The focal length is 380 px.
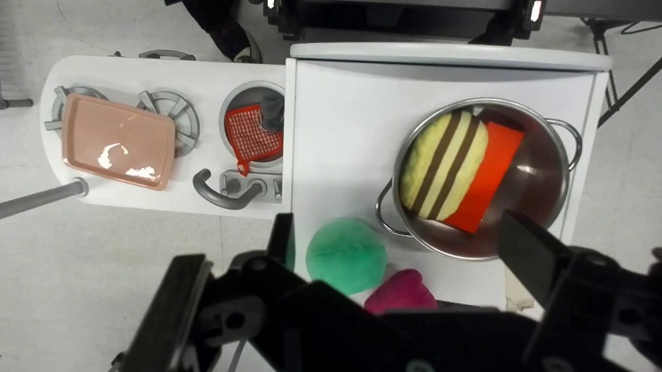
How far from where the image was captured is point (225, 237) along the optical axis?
4.229ft

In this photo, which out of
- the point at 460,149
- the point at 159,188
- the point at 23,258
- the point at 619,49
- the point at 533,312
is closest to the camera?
the point at 460,149

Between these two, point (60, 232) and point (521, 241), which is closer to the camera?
point (521, 241)

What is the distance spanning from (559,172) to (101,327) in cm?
167.2

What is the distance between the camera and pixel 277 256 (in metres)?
0.124

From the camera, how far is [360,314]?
0.086m

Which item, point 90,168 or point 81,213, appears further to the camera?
point 81,213

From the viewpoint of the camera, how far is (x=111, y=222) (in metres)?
1.337

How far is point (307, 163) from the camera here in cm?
34.3

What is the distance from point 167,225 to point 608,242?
145.5 cm

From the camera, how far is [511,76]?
316 mm

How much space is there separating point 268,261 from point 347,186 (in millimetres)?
235

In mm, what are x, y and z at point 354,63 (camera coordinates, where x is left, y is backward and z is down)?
(-20, -323, -105)

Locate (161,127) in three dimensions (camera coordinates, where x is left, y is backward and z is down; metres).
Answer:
(0.318, -0.718, -0.112)

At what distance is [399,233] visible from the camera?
0.305m

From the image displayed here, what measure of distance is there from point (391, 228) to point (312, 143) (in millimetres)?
103

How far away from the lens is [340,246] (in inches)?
12.01

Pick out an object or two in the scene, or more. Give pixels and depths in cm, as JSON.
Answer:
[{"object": "red checked potholder", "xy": [253, 135], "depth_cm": 75.0}, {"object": "white cabinet", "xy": [342, 135], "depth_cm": 33.7}, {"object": "steel pot", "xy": [535, 191], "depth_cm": 30.5}, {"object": "sink", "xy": [245, 96], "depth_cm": 73.6}, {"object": "yellow plushy", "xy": [445, 165], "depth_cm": 28.3}]
